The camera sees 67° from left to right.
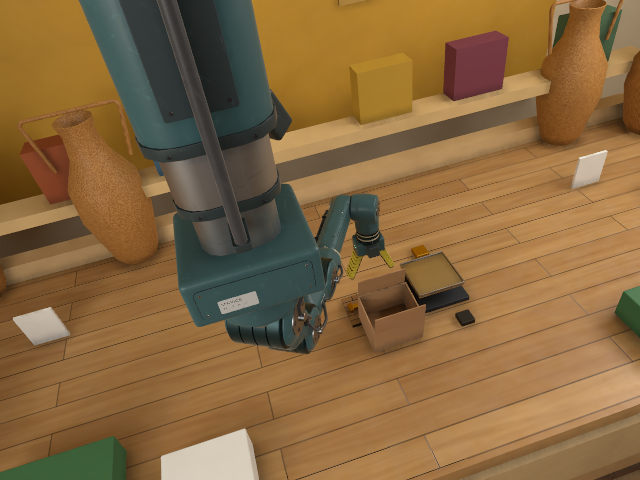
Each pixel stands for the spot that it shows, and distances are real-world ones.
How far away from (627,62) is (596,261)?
983mm

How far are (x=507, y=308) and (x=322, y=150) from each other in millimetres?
890

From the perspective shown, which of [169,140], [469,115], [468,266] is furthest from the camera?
[469,115]

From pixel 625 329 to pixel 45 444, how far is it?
1719 mm

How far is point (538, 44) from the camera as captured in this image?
8.173 ft

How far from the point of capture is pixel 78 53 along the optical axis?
1.932 metres

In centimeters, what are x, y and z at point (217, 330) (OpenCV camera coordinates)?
(-34.4, 30.3, 161.5)

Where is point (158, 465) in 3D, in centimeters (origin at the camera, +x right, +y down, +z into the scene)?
(-43.2, 60.4, 129.0)

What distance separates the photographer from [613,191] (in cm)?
189.5

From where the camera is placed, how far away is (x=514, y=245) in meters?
1.740

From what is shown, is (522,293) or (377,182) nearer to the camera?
(522,293)

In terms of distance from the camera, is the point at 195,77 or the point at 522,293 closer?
the point at 195,77

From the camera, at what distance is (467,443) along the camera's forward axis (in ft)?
4.042

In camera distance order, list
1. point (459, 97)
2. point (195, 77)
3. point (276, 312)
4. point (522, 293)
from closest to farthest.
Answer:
point (195, 77) < point (276, 312) < point (522, 293) < point (459, 97)

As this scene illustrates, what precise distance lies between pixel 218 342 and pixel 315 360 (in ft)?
1.099

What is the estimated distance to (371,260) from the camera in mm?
1774

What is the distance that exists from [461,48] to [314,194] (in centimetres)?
80.8

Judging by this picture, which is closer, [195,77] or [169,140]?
[195,77]

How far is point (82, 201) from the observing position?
1658 mm

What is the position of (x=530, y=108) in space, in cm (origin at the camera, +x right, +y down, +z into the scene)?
(122.4, -76.5, 280.1)

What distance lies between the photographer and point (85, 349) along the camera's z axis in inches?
63.96

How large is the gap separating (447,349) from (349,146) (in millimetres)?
1456

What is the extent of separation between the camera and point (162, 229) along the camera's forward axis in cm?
196.4
